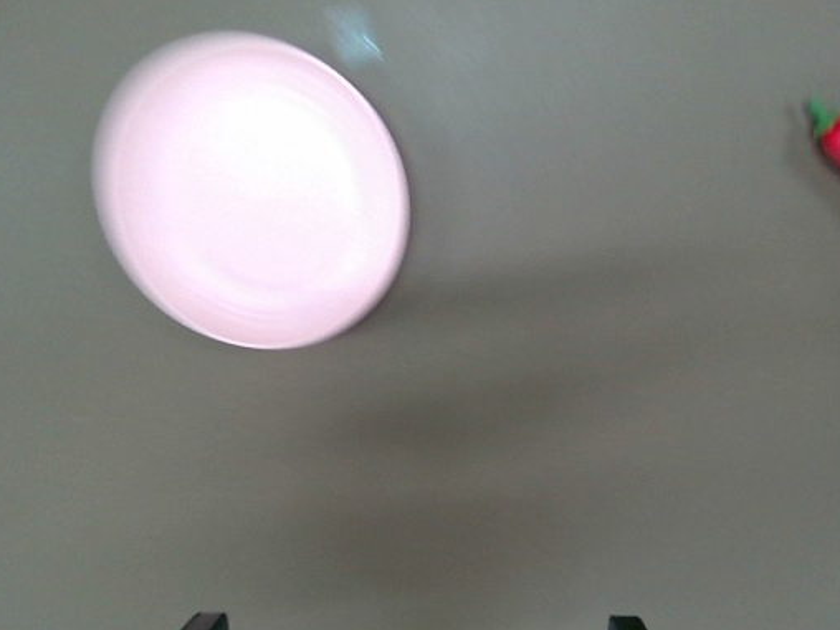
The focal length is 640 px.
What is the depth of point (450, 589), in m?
0.55
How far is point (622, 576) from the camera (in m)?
0.54
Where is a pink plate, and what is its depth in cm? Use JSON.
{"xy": [248, 174], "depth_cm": 42.9}
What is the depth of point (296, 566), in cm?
54.2
